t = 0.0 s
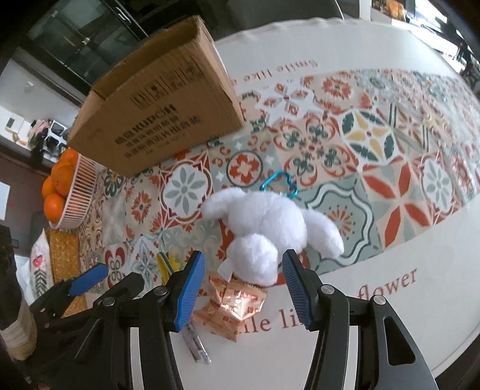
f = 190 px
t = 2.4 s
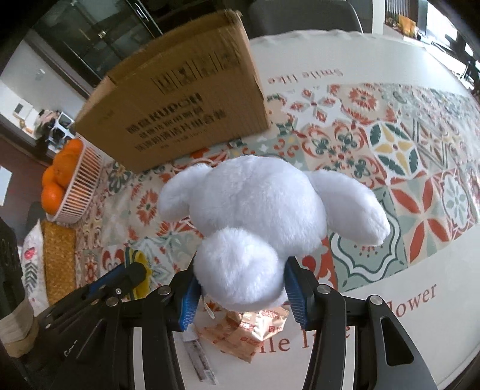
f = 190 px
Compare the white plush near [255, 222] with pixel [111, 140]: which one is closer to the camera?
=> the white plush near [255, 222]
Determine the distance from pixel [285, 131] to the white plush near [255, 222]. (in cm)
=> 17.6 cm
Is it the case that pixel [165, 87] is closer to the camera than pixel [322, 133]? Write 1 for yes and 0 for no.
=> 1
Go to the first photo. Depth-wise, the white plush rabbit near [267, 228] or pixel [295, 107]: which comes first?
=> the white plush rabbit near [267, 228]
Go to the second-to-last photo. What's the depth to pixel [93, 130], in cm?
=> 16.2 cm
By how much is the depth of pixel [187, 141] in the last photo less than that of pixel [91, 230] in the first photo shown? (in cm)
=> 9.2 cm
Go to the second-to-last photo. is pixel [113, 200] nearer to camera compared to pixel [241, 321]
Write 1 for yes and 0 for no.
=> 0
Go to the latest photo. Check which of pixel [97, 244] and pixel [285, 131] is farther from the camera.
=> pixel [97, 244]
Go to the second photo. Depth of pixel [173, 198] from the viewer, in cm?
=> 12.2 cm
